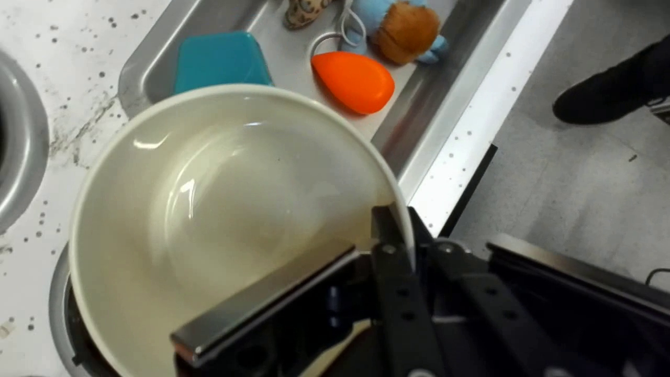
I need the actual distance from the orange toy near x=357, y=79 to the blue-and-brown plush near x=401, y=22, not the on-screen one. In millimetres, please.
Around 51 mm.
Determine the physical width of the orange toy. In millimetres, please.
38 mm or so.
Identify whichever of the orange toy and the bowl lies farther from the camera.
The orange toy is farther.
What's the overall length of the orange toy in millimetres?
64 mm, roughly.
